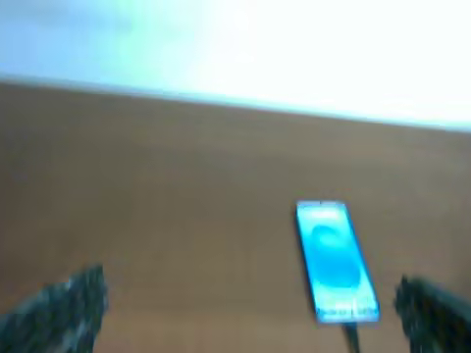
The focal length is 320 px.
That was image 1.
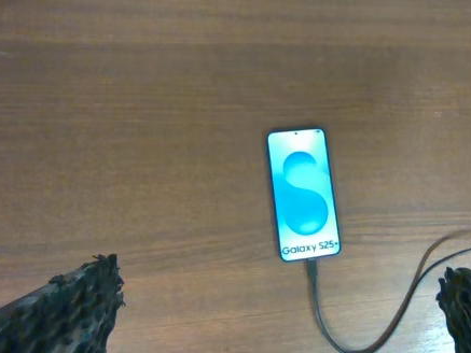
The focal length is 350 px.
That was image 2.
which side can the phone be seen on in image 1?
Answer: Right.
